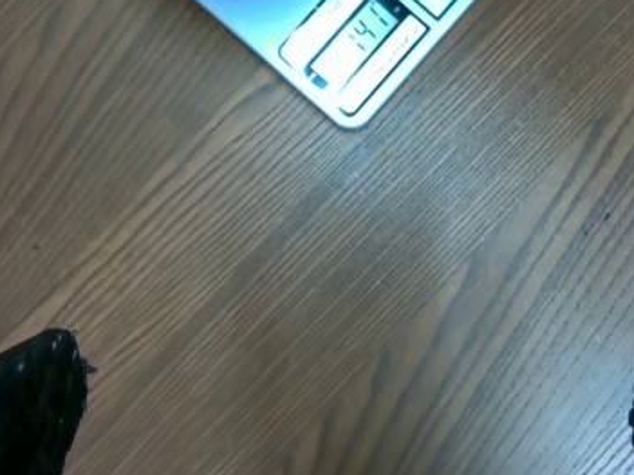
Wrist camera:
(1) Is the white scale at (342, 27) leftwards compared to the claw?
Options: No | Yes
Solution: Yes
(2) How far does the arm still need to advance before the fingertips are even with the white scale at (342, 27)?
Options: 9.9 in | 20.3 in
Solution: 9.9 in
